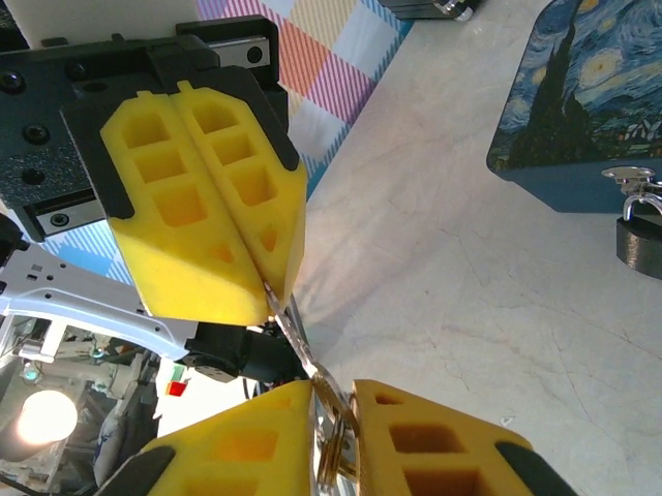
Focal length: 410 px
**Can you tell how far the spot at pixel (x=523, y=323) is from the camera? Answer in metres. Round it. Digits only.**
0.29

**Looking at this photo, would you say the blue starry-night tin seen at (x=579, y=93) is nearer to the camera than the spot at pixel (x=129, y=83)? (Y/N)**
N

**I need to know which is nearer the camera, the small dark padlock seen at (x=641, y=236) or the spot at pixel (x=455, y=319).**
small dark padlock seen at (x=641, y=236)

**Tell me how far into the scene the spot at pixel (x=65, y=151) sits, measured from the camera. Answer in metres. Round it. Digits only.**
0.12

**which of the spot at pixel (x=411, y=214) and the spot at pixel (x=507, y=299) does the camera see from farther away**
spot at pixel (x=411, y=214)

